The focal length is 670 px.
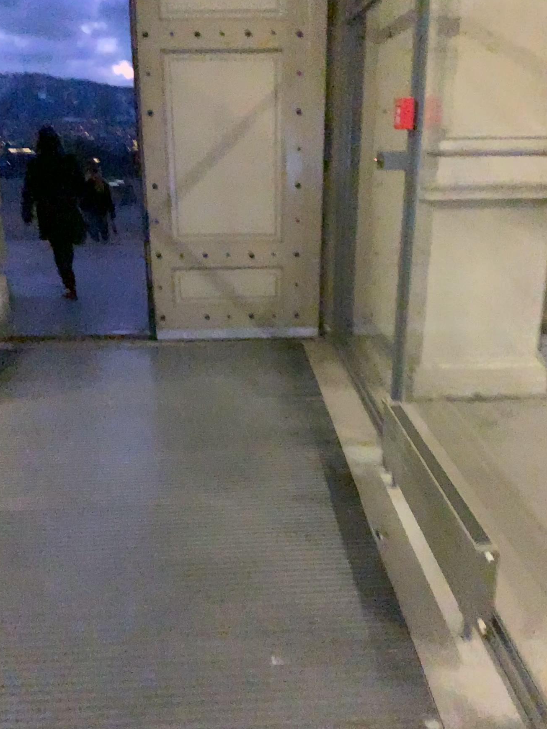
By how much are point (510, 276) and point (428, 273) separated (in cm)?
51

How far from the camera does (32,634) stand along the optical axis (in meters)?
2.17

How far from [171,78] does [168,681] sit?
13.8ft

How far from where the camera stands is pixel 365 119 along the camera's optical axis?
4569mm

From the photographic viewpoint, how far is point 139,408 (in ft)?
12.8

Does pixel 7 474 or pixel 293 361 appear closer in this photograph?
pixel 7 474

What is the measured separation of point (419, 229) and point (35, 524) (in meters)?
2.64

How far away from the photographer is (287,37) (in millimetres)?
4840

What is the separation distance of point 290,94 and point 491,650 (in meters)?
4.10

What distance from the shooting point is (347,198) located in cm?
493

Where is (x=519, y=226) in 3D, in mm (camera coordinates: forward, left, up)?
(4006, -1470, 827)

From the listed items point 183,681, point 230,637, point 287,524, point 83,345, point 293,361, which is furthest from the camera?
point 83,345

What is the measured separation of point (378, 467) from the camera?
323cm

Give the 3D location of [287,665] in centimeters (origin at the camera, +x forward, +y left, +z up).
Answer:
(206, -4, -93)

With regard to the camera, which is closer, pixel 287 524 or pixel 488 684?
pixel 488 684

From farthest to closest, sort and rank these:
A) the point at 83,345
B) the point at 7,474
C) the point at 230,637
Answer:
the point at 83,345 → the point at 7,474 → the point at 230,637

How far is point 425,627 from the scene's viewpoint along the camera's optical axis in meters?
2.21

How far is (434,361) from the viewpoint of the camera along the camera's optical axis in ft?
13.9

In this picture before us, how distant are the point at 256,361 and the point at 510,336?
5.50ft

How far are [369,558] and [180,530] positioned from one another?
768mm

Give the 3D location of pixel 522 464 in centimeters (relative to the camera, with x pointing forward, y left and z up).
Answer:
(332, -123, -50)

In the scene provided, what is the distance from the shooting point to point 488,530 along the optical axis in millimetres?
2699

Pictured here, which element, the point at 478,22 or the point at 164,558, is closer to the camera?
the point at 164,558
